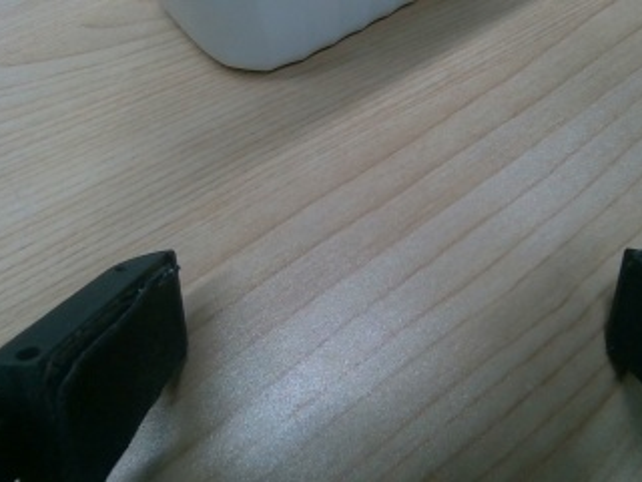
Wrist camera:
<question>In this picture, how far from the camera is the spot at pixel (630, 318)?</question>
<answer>7.6cm</answer>
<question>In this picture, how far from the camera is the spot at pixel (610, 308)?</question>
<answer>9.7cm</answer>
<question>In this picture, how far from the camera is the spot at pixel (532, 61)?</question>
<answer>13.1cm</answer>
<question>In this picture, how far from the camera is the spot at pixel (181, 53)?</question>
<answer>14.3cm</answer>
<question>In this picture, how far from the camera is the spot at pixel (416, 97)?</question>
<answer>12.8cm</answer>
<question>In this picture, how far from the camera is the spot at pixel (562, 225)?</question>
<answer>10.7cm</answer>
